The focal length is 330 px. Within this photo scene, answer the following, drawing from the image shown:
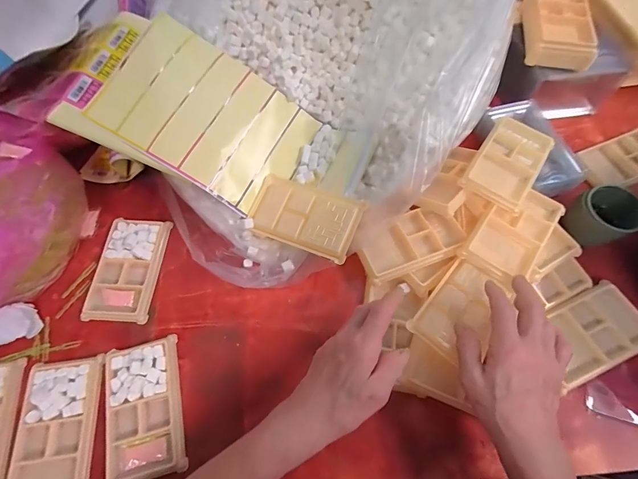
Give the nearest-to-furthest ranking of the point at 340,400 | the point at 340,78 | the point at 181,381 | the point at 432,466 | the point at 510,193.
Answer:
the point at 340,400, the point at 432,466, the point at 181,381, the point at 510,193, the point at 340,78

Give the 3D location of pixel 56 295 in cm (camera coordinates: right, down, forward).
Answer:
(-33.5, 7.2, 42.6)

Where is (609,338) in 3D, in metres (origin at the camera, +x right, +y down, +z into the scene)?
(0.330, 0.112, 0.378)

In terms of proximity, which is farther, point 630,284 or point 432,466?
point 630,284

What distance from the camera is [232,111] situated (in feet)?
1.41

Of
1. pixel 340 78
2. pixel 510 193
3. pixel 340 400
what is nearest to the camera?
pixel 340 400

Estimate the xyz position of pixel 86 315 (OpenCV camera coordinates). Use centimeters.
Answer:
(-28.8, 9.4, 41.1)

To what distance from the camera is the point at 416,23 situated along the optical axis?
0.41 meters

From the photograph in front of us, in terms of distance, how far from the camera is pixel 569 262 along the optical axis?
16.17 inches

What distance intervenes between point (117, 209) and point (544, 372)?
0.55 m

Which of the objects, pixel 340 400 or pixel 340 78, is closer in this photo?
pixel 340 400

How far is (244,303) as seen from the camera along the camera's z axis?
0.41 meters

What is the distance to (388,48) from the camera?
429 millimetres

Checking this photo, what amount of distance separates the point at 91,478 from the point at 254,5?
58.5 centimetres

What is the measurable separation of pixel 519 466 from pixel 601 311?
0.767 feet

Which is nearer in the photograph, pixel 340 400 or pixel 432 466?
pixel 340 400

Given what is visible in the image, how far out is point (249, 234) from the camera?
426 mm

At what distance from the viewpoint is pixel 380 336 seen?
292mm

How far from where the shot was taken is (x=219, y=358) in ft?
1.27

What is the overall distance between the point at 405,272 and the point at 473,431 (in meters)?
0.18

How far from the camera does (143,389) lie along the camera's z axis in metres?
0.36

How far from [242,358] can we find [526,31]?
611 millimetres

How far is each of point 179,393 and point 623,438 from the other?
1.579 feet
